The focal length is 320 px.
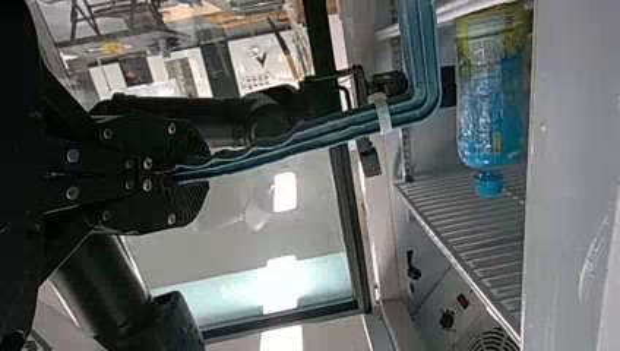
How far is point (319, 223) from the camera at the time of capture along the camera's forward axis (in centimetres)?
72.4

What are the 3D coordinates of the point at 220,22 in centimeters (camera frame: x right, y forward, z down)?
(-17.7, 62.0, -29.8)

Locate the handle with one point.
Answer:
[315,139]

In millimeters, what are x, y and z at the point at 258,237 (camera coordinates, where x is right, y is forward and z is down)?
(-120, 733, 147)

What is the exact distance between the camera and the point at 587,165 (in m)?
0.12

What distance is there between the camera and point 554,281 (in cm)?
14.2

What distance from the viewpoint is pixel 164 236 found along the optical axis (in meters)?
0.72

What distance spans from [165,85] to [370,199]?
19.30 inches

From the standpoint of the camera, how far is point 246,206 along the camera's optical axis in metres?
0.71

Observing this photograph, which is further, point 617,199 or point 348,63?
point 348,63

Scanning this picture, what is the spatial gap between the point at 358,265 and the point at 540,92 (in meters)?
0.65

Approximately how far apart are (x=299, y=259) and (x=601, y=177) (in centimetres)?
68.5

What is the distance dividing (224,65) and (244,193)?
273mm

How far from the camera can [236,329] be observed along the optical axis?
0.78 metres

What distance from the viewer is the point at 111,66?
64.5cm

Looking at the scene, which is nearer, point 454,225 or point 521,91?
point 521,91

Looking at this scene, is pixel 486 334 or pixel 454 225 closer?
pixel 454 225

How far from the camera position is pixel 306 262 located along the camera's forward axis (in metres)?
0.76
